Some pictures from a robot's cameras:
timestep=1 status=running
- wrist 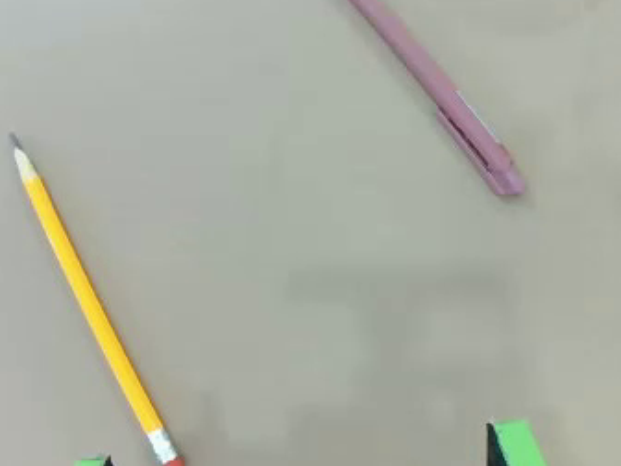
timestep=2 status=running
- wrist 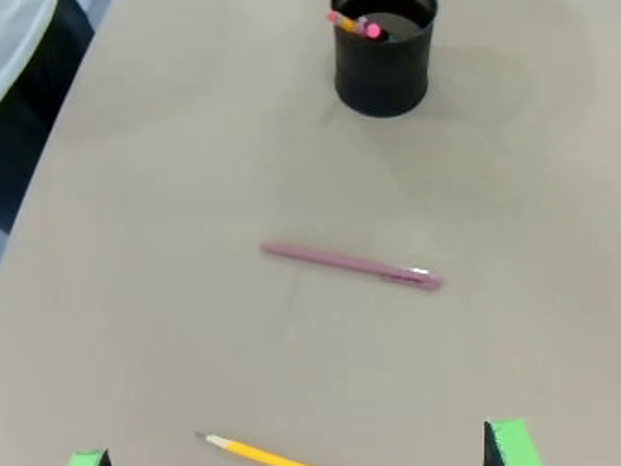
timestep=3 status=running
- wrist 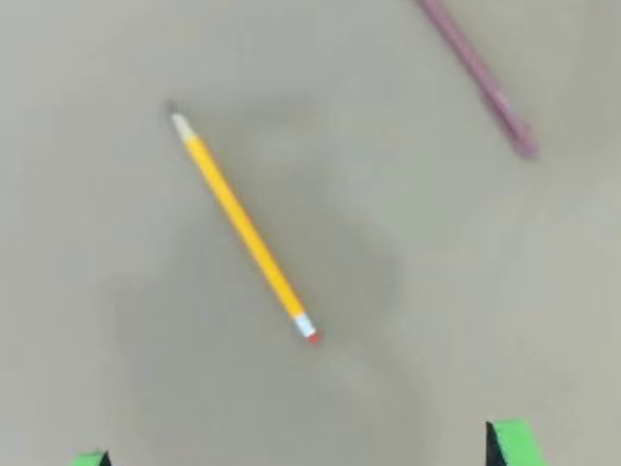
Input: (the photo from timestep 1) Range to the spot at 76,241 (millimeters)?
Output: 268 mm
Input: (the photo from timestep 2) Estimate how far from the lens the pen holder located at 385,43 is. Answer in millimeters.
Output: 481 mm
